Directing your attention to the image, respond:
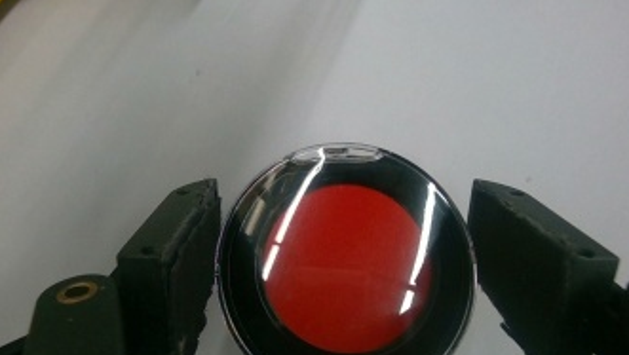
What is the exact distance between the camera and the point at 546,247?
0.071 m

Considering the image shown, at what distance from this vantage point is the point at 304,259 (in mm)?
83

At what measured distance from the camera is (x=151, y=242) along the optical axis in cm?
6.9

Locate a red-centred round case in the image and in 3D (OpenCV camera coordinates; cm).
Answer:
(346, 272), at (0.6, 1.9, 8.2)

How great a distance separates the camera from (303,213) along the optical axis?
0.283ft

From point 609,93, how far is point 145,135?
18.0 centimetres

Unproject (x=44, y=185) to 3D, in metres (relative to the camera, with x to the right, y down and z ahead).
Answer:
(-0.093, 0.003, 0.139)

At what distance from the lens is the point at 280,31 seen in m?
0.170

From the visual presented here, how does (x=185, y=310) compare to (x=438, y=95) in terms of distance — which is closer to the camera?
(x=185, y=310)

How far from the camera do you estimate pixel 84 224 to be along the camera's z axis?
13.4 centimetres

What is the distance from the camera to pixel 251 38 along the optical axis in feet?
0.551

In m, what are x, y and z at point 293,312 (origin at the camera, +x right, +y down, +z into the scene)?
(-0.004, 0.026, 0.080)

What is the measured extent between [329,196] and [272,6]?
0.119m

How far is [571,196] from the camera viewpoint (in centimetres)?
14.7

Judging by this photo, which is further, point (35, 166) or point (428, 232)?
point (35, 166)

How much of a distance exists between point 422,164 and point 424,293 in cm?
7.4

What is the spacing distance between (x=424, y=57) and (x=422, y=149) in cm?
4.2

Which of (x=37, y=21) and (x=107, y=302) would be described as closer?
(x=107, y=302)
